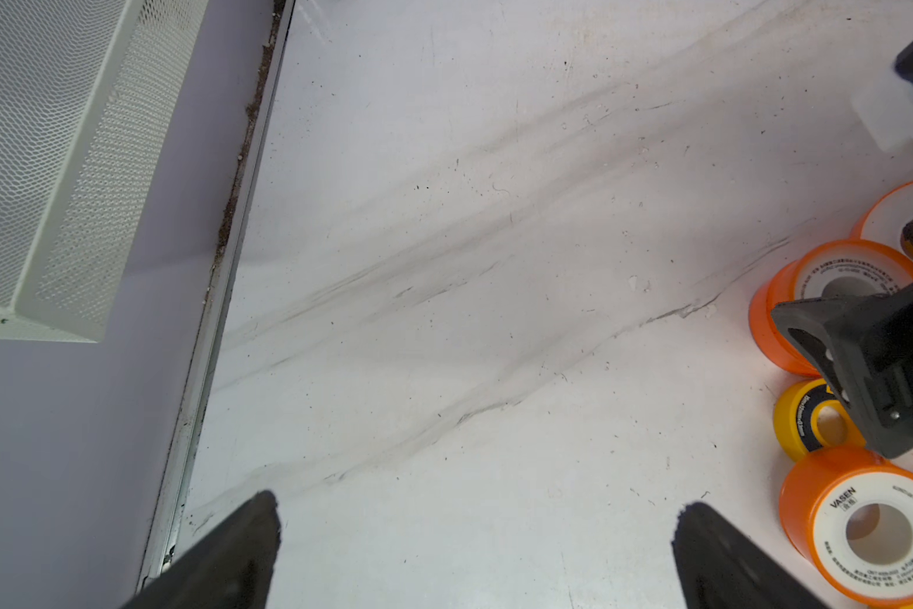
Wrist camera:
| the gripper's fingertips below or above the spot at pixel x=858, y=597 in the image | above |
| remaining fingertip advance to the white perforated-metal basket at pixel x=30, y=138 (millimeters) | 106 |
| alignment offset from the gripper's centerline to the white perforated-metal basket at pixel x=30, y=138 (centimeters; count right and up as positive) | (-18.5, 7.2) |
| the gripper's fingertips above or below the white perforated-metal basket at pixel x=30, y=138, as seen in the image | below |
